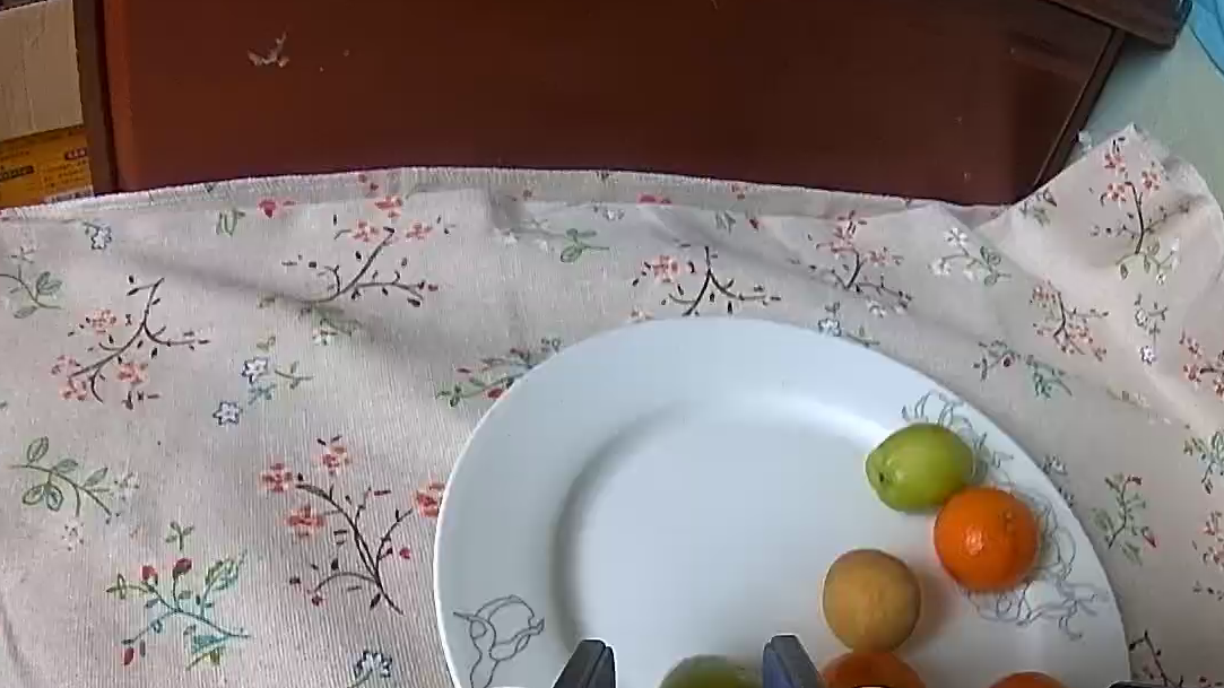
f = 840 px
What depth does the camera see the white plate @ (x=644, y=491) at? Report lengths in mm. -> Close to 241 millimeters.
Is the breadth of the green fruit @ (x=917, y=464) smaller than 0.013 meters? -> Nope
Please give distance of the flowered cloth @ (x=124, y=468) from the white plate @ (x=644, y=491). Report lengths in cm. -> About 15.4 centimeters.
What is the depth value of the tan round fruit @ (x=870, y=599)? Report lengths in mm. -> The tan round fruit @ (x=870, y=599) sits about 211 millimeters away.
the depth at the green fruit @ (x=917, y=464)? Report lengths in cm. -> Looks like 24.9 centimeters.
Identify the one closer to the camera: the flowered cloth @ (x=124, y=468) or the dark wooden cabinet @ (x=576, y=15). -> The closer one is the flowered cloth.
